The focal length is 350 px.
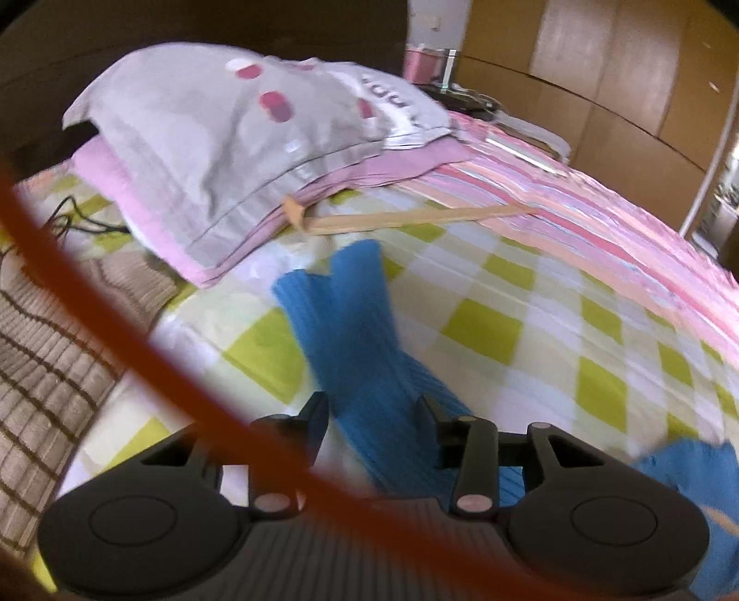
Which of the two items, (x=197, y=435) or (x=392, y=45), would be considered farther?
(x=392, y=45)

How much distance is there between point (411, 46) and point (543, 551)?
55.77 inches

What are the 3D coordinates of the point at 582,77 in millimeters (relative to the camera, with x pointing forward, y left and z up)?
(1291, -1190, 1375)

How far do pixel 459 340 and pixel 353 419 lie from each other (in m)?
0.109

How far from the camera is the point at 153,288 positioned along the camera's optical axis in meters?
0.209

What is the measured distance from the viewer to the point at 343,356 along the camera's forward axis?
187mm

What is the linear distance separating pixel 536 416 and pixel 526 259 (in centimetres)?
22.7

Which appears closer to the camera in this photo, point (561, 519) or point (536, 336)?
point (561, 519)

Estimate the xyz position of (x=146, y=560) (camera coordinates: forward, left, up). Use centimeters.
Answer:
(3.8, 3.7, -4.0)

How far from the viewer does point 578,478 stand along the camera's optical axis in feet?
0.200

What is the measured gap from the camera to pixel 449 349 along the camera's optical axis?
0.233 metres

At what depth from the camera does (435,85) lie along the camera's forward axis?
1130 millimetres

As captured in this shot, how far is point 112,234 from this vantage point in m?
0.260

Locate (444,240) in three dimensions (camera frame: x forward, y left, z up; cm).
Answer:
(35.3, -7.7, 8.7)

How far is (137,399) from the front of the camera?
0.543 feet

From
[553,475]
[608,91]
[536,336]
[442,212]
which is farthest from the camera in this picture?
[608,91]

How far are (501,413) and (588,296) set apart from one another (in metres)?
0.227

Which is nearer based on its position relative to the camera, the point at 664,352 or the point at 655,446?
the point at 655,446

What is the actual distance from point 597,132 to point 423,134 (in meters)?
1.713

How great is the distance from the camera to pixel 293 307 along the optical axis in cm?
21.4

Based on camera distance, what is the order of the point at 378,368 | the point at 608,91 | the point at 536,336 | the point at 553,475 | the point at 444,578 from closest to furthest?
1. the point at 444,578
2. the point at 553,475
3. the point at 378,368
4. the point at 536,336
5. the point at 608,91

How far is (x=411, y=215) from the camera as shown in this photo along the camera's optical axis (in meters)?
0.383

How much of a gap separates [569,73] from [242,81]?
6.605 feet
